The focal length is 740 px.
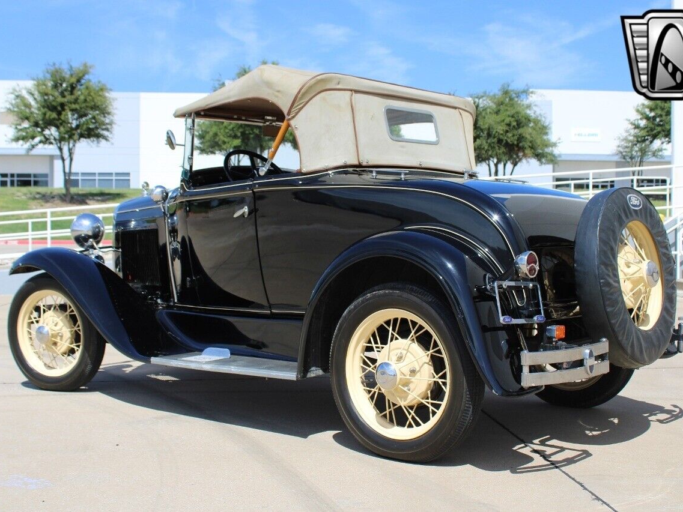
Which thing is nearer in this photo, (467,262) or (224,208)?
(467,262)

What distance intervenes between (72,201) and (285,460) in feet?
107

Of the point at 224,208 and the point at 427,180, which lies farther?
the point at 224,208

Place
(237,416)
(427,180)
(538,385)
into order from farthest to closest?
(237,416), (427,180), (538,385)

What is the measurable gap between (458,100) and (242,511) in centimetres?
325

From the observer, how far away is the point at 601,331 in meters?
3.36

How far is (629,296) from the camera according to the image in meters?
3.65

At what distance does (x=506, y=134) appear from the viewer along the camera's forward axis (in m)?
35.5

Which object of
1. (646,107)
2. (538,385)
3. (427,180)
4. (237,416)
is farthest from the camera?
(646,107)

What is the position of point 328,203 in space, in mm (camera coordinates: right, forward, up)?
(-67, 3936, 282)

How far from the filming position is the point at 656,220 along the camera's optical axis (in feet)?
12.4

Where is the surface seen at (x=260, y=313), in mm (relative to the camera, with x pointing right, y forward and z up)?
(-484, 4407, -340)

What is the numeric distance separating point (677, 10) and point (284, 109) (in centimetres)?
1414

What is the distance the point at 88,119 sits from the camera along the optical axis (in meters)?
34.7

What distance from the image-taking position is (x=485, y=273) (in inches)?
130

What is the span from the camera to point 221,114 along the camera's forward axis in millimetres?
5223

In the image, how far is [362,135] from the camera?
4.30 meters

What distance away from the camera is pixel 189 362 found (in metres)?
4.23

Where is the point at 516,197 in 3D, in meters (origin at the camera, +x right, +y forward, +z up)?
(0.88, 3.73, 0.30)

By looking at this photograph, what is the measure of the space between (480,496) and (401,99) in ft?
8.37

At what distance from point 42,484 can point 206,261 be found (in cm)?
180

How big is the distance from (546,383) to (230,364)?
70.1 inches
